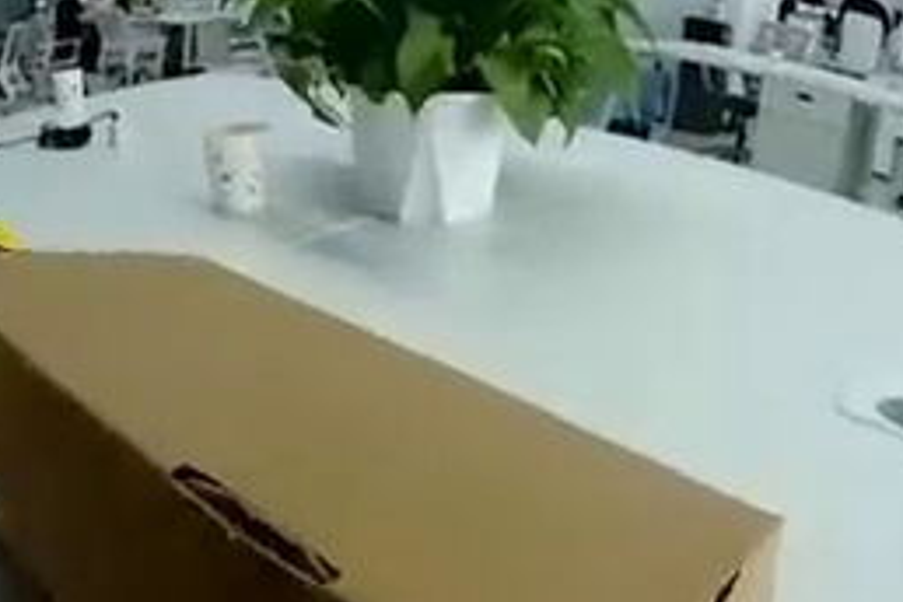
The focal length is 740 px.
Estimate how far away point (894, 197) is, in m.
2.480
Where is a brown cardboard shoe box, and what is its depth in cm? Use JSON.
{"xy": [411, 600], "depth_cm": 10.4}
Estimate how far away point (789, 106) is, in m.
2.684
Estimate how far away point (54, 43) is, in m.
5.075
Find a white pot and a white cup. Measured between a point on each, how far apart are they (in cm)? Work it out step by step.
White pot: pixel (425, 162), depth ≈ 65.1 cm
White cup: pixel (232, 148), depth ≈ 69.3 cm
Difference in the image plane ≈ 19.0 cm
Depth difference = 69.3 − 65.1 = 4.2 cm
Straight-line distance = √(difference in the image plane² + depth difference²) = √(19.0² + 4.2²) = 19.5 cm
